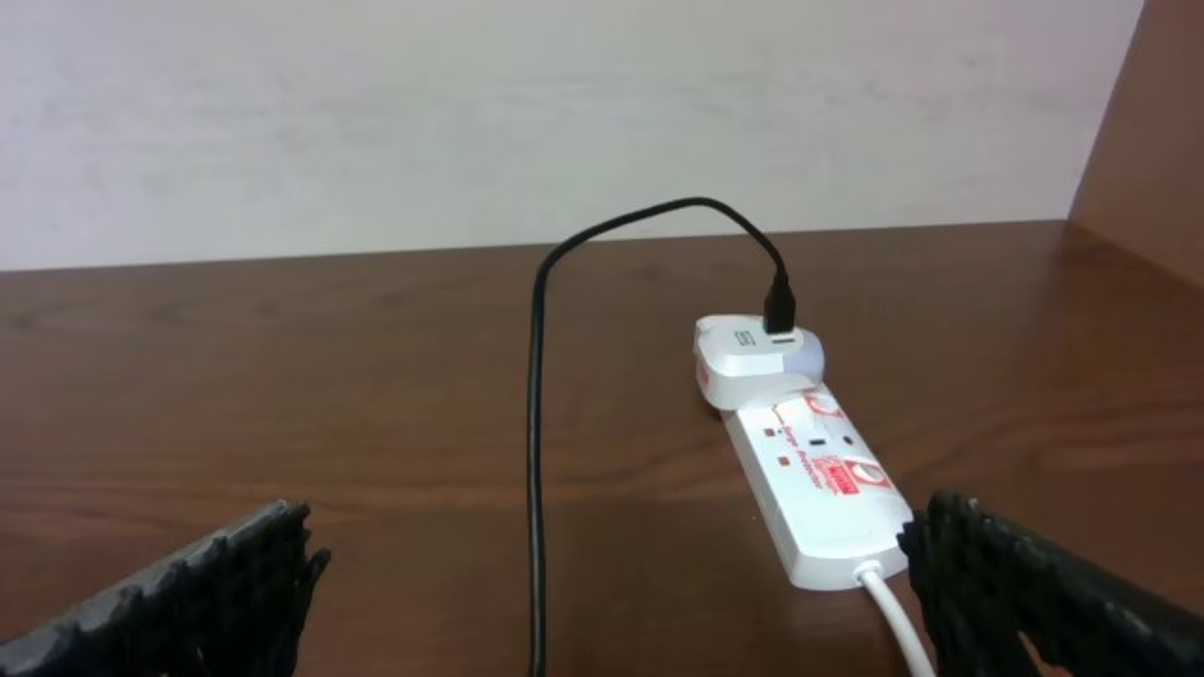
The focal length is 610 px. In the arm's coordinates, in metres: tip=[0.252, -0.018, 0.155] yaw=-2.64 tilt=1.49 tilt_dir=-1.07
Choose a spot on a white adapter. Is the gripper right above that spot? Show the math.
White adapter: pixel (753, 358)
Where the gripper would land: below the picture
Error right in the picture: about 0.082 m
Error up in the picture: about 0.224 m
Picture right, in the arm's axes = (cos(yaw), sin(yaw)) = (cos(-2.64), sin(-2.64)) = (-0.877, -0.481)
Picture up, in the arm's axes = (-sin(yaw), cos(yaw)) = (0.481, -0.877)
Move = error right * picture right + error up * picture up = 0.082 * (-0.877, -0.481) + 0.224 * (0.481, -0.877) = (0.036, -0.236) m
Goal = tip + move = (0.252, -0.018) + (0.036, -0.236) = (0.288, -0.254) m
Length of the move = sqrt(0.036^2 + (-0.236)^2) = 0.239 m
Lined up (within 0.02 m)? 0.239 >= 0.02, so no
